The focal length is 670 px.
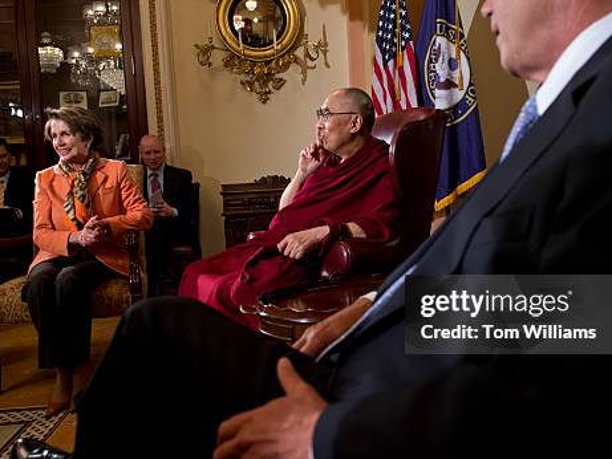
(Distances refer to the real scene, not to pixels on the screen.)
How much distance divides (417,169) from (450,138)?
132 centimetres

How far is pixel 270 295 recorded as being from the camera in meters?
1.94

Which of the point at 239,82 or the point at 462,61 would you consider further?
the point at 239,82

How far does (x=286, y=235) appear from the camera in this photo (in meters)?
2.78

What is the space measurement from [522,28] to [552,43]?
0.05 meters

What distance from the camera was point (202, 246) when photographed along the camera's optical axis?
5.80 metres

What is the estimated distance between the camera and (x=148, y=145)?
204 inches

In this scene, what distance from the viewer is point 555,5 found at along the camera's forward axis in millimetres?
931

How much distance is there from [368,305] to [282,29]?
15.5ft

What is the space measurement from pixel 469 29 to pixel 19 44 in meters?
3.73

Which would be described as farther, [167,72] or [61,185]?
[167,72]

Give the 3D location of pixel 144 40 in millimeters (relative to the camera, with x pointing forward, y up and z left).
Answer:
(5577, 1566, 1338)

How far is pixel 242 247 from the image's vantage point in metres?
2.96

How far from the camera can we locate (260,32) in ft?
18.3

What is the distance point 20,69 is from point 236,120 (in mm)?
1835

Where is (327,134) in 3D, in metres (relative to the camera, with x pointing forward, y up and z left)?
(2.93, 0.42, -0.09)

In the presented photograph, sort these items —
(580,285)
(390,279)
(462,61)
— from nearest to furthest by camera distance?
(580,285) < (390,279) < (462,61)

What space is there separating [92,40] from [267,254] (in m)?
3.99

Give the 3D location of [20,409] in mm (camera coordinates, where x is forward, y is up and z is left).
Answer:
(2994, -791, 1253)

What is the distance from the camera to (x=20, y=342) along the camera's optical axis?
416 centimetres

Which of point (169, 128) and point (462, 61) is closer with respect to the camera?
point (462, 61)

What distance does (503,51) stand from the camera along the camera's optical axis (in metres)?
1.05

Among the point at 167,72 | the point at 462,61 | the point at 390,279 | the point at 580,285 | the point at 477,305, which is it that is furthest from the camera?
the point at 167,72
